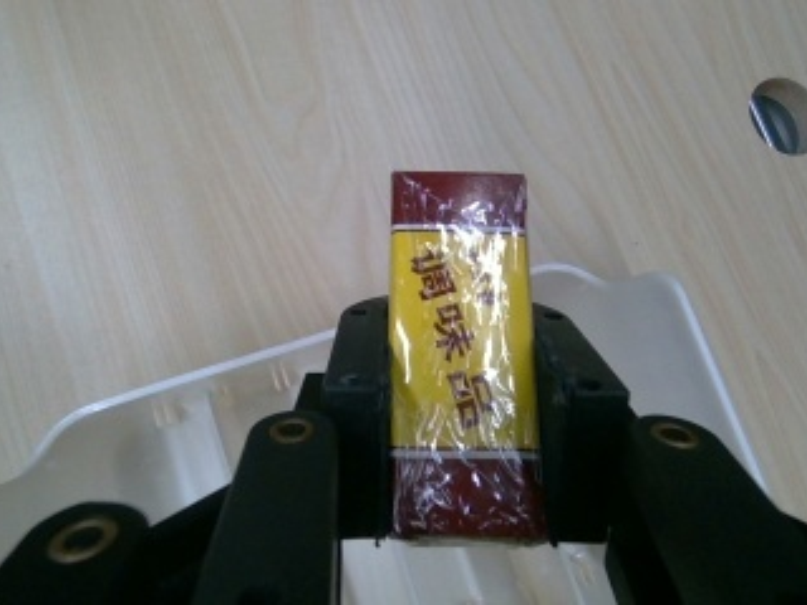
Question: What is the position of the packet in inches, measured from the camera along the axes x right, y down, z forward?
Answer: [0.4, 1.1, 3.1]

